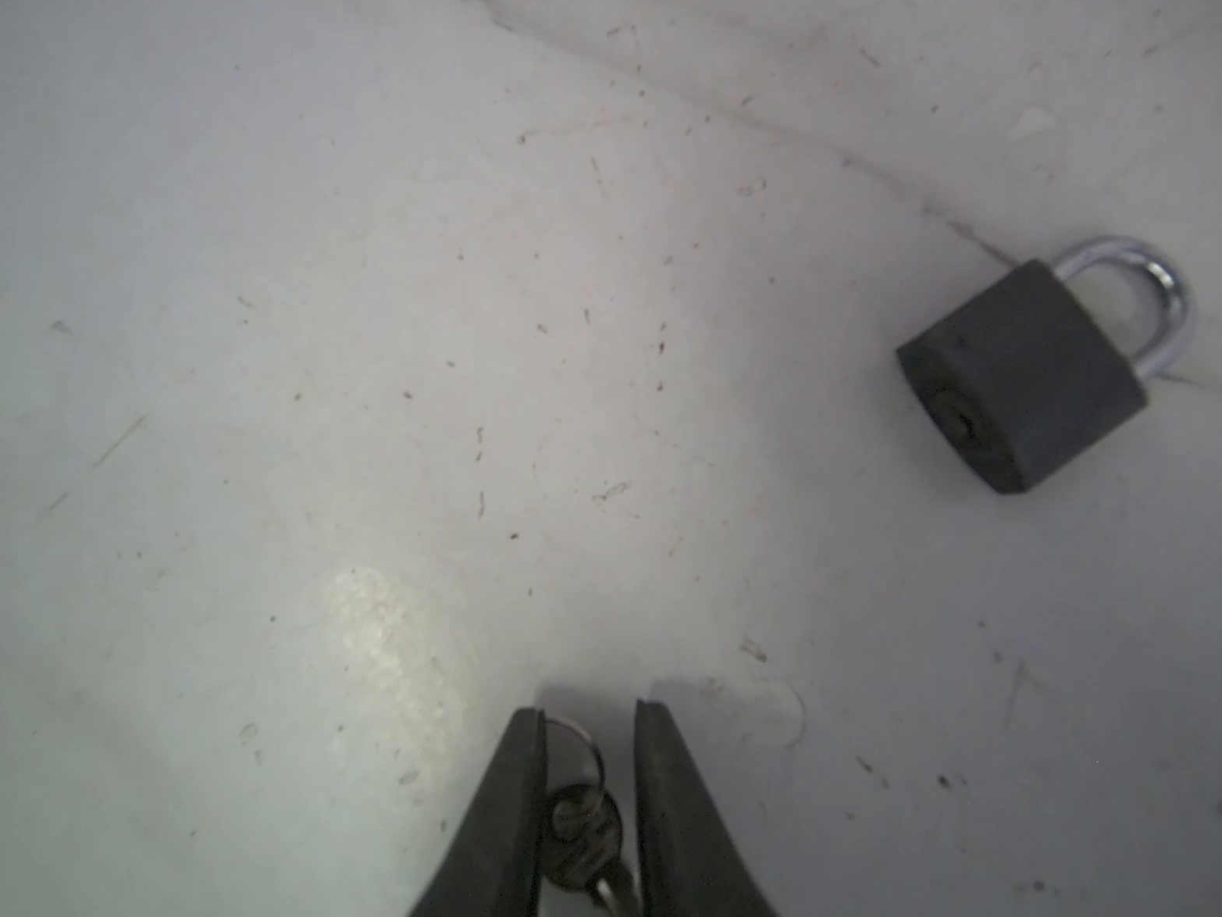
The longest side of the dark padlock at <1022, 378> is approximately 58 mm.
